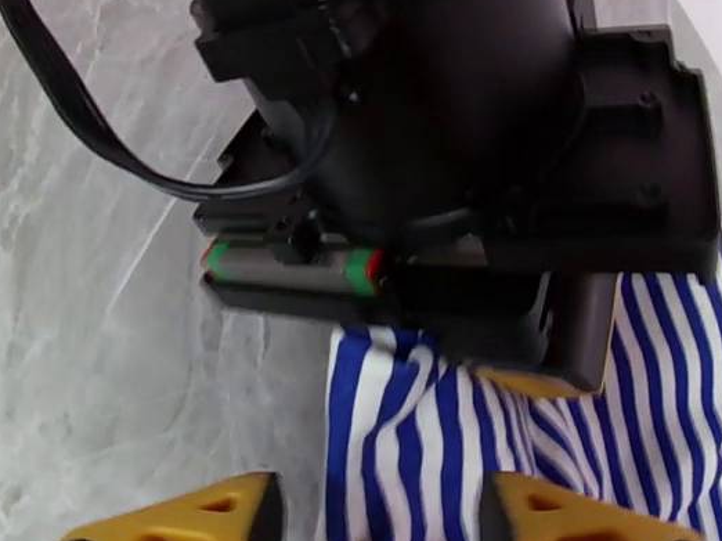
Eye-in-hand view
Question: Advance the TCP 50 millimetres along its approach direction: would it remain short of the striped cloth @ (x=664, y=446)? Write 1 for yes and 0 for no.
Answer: 1

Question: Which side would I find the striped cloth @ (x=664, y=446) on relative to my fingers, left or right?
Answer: right

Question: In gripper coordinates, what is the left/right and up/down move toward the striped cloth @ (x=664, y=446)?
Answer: right by 107 millimetres, then down by 82 millimetres

